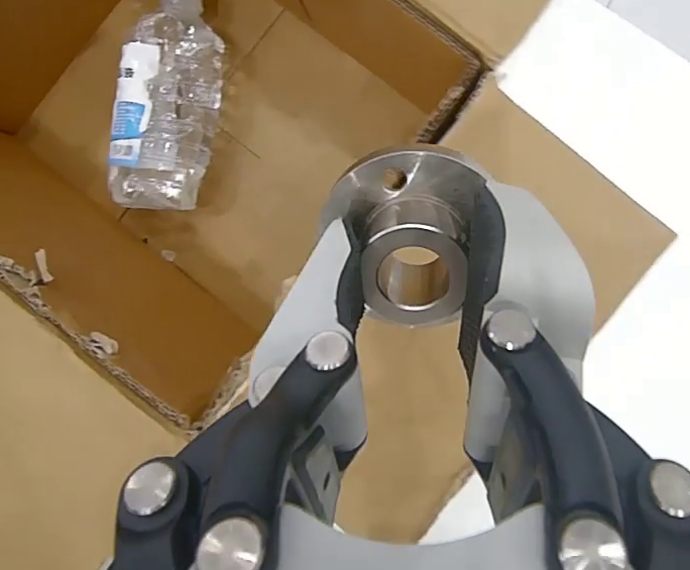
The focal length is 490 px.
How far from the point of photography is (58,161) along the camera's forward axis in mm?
433

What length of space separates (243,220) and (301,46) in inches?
5.92

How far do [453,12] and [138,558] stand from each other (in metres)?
0.227

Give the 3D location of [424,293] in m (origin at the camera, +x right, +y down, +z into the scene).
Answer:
(0.020, 0.004, 0.130)

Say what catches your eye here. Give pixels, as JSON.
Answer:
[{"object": "short silver metal flanged sleeve", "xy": [409, 262]}]

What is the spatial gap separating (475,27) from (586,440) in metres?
0.205

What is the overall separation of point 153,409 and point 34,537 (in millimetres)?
78

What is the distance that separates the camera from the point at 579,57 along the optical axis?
0.354 metres

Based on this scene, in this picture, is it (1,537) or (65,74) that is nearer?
(1,537)

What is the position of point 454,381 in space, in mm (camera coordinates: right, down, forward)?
(54, 51, 250)

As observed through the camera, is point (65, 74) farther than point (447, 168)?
Yes

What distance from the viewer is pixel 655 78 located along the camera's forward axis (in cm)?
34.6

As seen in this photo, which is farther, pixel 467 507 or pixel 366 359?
pixel 467 507

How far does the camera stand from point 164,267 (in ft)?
1.352

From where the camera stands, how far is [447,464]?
260 millimetres

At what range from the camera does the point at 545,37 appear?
35.6cm

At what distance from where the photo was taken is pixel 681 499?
6.5cm

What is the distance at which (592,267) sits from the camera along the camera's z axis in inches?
9.06
